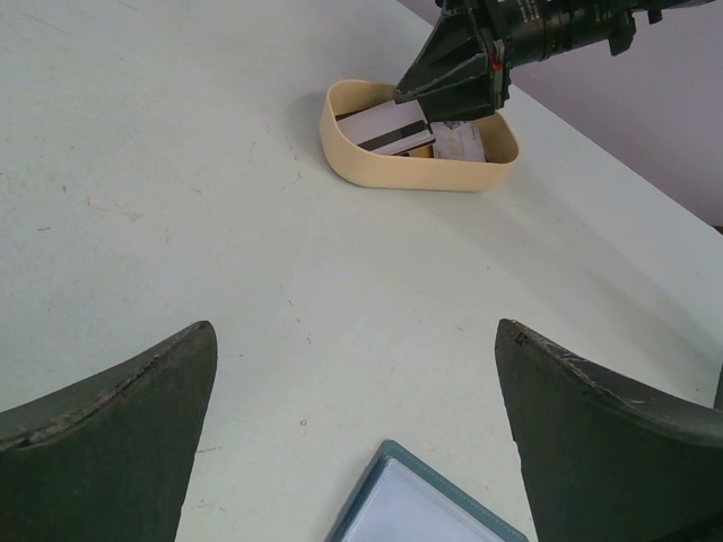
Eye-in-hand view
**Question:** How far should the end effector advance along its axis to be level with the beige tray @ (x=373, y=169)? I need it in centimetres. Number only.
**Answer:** 25.0

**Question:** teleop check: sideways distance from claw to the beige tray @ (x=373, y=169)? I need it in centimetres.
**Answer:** 1.3 right

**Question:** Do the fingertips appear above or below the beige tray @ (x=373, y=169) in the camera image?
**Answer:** below

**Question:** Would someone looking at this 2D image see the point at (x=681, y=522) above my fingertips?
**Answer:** no

